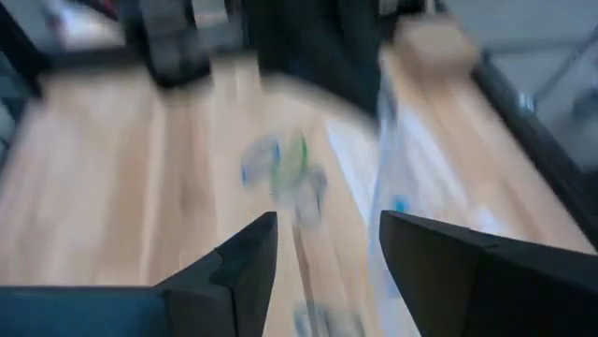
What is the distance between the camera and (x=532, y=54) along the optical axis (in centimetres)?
178.4

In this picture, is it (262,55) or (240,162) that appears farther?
(240,162)

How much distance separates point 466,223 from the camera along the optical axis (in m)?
0.381

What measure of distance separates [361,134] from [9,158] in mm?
495

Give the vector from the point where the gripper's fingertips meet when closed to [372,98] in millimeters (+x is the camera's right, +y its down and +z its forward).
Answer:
(23, -52, 31)

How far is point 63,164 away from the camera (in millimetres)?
411

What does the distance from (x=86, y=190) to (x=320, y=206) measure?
30.5 centimetres

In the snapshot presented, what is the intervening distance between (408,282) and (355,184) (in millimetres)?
328

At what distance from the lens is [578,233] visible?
0.378 metres

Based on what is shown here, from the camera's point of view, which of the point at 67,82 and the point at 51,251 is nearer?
the point at 51,251

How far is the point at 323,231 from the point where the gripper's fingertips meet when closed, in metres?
0.268

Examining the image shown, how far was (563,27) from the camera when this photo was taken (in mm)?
1956

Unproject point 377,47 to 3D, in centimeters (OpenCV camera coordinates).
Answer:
(3.8, -6.1, 15.0)

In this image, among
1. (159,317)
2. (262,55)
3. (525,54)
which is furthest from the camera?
(525,54)

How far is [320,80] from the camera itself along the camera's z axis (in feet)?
0.514

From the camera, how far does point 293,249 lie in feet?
1.172

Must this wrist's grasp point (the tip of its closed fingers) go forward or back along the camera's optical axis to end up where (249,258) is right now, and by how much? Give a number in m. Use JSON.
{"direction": "back", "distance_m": 0.038}

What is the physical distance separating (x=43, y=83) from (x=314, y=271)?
0.532 m

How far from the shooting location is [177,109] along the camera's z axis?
47.2cm

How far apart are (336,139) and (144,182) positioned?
0.894ft

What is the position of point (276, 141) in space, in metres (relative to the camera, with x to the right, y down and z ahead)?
(-0.035, -0.041, 0.443)

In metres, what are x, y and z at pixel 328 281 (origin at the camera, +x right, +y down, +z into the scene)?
(0.031, 0.124, 0.338)

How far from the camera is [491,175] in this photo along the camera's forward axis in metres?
0.422

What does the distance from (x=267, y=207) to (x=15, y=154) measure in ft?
1.191

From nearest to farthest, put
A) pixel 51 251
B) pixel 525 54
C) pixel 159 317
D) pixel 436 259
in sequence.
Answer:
pixel 159 317 < pixel 436 259 < pixel 51 251 < pixel 525 54

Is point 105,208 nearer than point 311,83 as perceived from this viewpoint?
No

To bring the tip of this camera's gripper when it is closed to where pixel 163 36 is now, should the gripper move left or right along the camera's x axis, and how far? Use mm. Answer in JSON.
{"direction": "left", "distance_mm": 76}
